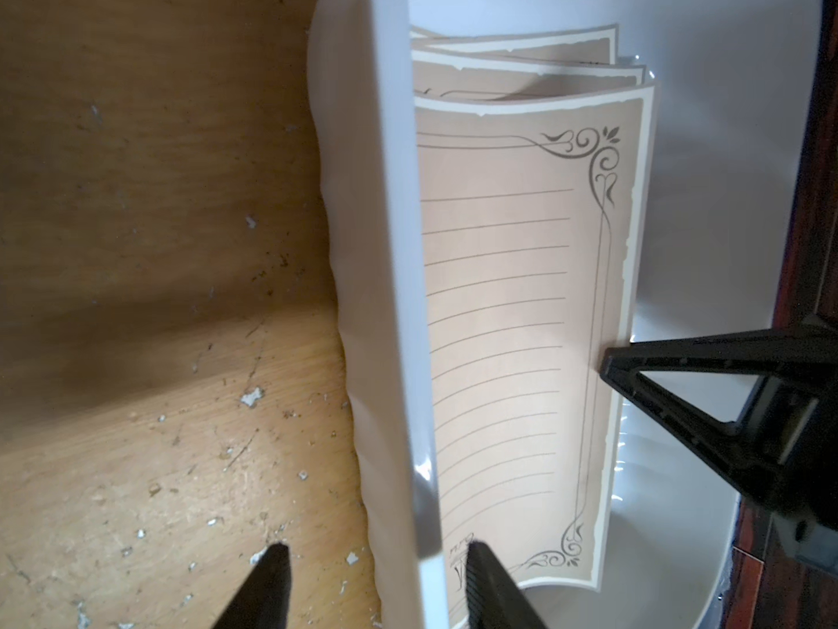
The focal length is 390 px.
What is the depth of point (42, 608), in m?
0.116
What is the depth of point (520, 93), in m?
0.162
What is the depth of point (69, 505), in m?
0.115
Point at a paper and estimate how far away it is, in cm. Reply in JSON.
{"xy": [532, 172], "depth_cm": 17.4}
